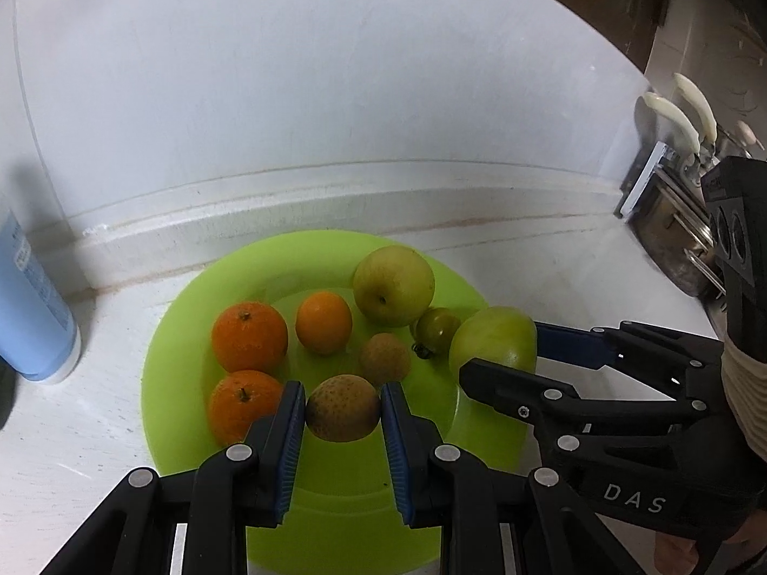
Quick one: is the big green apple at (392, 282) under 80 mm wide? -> yes
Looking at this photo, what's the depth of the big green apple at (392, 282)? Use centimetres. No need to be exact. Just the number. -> 18
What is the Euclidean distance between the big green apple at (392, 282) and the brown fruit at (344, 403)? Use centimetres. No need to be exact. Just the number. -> 9
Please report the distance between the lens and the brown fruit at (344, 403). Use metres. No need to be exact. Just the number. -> 0.11
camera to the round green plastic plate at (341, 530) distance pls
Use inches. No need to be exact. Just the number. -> 5
